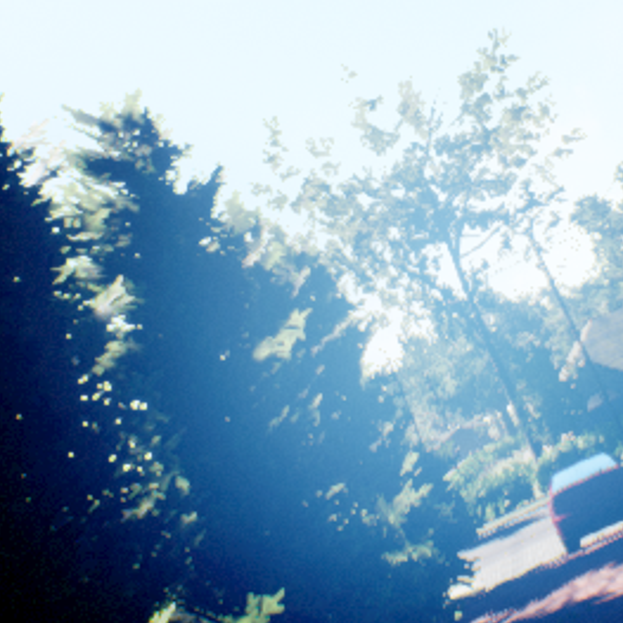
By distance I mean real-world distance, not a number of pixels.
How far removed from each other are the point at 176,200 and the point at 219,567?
5718mm

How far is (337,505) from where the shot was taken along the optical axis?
12.6 meters

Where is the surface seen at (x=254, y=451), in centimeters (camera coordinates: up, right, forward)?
(-202, -75, 1234)

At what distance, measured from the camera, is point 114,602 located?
6659 mm

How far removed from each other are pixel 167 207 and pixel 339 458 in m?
7.67

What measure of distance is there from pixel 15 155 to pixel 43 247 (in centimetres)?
101

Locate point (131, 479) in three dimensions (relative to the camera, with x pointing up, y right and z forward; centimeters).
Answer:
(-146, -156, 769)

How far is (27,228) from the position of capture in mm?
7791

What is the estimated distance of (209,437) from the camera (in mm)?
12785

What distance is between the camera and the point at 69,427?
276 inches

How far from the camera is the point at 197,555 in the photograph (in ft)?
37.4

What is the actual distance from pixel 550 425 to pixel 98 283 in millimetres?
26952

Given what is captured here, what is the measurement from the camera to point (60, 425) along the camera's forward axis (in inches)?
274

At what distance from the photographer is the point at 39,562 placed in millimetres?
7177

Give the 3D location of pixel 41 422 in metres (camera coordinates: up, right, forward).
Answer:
(-0.83, -2.11, 6.88)

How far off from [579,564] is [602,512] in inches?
94.0

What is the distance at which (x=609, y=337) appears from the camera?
165ft

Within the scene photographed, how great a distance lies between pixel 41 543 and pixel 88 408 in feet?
4.30
